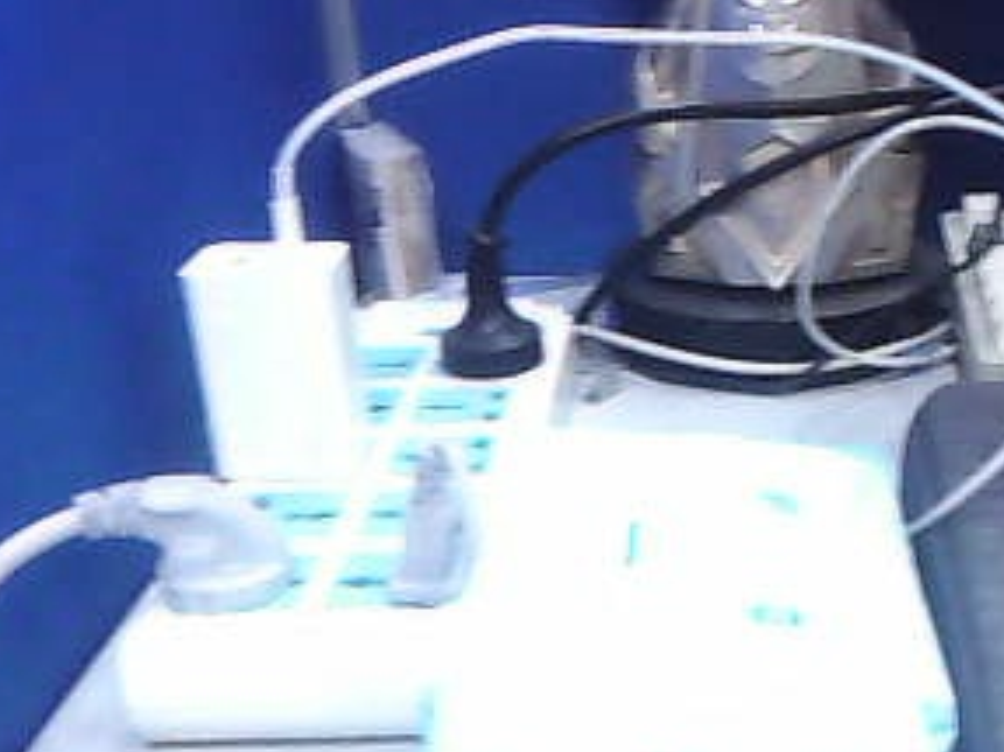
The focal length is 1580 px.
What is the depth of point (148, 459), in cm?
50.6
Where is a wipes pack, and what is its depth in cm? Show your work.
Pixel: (690, 718)
Endpoints: (450, 671), (947, 682)
Apparent size = √((947 - 450)² + (682 - 671)²) = 497 px
Actual size ≈ 11.1 cm
Depth = focal length × actual size / apparent size = 1580 × 11.1 / 497 = 35.3 cm
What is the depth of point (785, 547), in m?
0.413
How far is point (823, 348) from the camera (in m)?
0.628
